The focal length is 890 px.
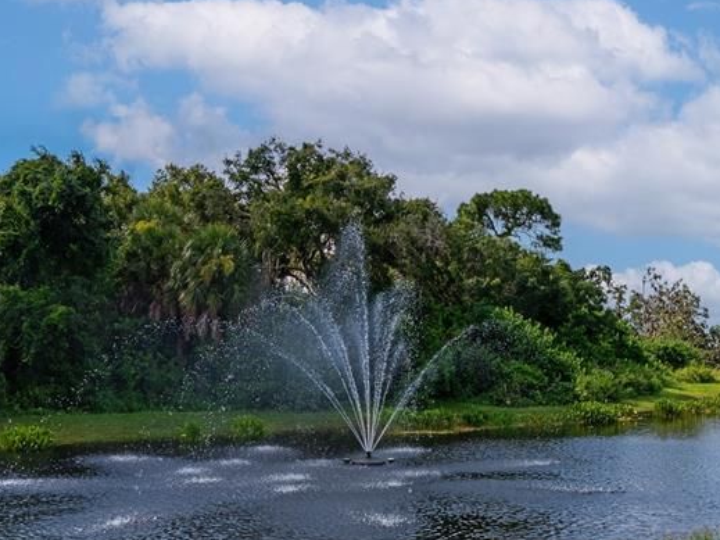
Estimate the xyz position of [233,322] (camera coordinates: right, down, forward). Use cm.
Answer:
(-685, 290, 4848)

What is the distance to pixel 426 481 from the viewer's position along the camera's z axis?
26.8m

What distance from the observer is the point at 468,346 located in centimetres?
5484

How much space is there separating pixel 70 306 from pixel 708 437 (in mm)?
30462

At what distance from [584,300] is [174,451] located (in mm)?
44630

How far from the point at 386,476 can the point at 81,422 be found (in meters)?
17.3

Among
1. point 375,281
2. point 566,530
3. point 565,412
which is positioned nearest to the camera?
point 566,530

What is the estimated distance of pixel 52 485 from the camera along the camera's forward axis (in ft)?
84.6

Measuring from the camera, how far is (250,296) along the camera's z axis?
49.4 meters

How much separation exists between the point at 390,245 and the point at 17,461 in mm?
30815

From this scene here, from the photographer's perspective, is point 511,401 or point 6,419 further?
point 511,401

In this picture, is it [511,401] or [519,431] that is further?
[511,401]

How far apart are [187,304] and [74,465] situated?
18.4m

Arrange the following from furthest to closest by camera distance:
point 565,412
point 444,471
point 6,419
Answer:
point 565,412, point 6,419, point 444,471

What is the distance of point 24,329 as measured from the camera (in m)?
40.4

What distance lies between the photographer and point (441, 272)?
60.6 metres

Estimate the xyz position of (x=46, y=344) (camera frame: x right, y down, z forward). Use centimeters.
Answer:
(-1436, 346, 4096)

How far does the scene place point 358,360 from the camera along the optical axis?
164 feet

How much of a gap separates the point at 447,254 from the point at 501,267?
6.02 metres

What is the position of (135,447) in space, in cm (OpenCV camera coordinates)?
(-876, 694, 3453)

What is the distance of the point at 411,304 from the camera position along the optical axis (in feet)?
189

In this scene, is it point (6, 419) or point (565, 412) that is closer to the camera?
point (6, 419)

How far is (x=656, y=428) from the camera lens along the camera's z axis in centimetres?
4448
